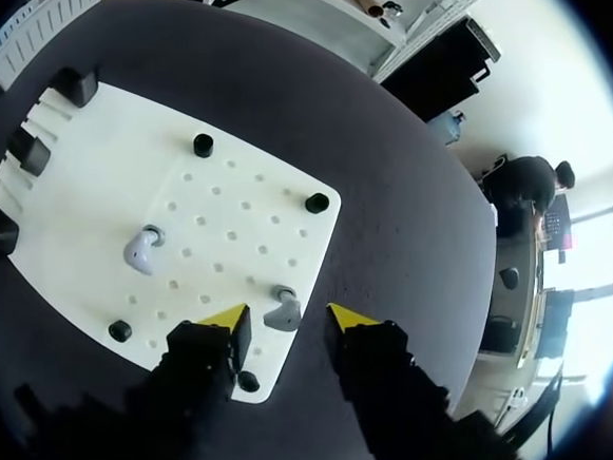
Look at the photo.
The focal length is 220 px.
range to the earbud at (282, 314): 10 centimeters.
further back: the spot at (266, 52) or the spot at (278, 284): The spot at (266, 52).
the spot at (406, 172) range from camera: 21 centimeters.
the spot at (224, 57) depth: 14 centimeters.
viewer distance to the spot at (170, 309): 10 centimeters.
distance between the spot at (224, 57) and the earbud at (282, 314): 20 centimeters.
